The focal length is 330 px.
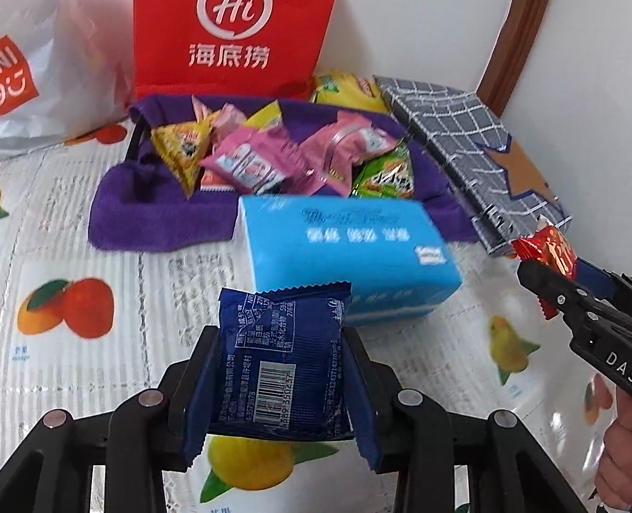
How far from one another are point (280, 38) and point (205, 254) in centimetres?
27.0

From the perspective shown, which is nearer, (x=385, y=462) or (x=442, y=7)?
(x=385, y=462)

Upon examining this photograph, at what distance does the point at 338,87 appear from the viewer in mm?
436

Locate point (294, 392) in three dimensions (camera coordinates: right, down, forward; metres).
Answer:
(-0.006, 0.043, 0.099)

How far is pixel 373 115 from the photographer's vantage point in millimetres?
427

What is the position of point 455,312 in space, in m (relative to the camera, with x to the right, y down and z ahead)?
(0.130, 0.051, 0.283)

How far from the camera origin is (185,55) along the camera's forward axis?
0.307 metres

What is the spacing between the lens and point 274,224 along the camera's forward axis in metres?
0.208

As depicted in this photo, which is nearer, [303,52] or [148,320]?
[148,320]

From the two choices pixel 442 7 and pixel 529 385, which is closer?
pixel 529 385

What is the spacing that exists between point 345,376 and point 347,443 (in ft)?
0.385

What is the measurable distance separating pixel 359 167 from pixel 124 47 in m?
0.367

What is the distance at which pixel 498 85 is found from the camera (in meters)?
0.584

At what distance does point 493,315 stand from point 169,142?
344mm

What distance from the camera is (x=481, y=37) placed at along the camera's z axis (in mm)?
519

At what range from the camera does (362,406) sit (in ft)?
0.261

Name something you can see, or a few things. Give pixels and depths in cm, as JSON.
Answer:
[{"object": "purple cloth", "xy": [145, 222], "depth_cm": 22.0}, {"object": "red paper bag", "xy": [231, 1], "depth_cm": 27.2}, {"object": "blue tissue pack", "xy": [350, 254], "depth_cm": 21.0}, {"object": "dark blue snack packet", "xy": [279, 362], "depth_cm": 10.3}, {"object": "fruit-print tablecloth", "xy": [70, 222], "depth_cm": 23.0}]

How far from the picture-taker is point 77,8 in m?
0.207
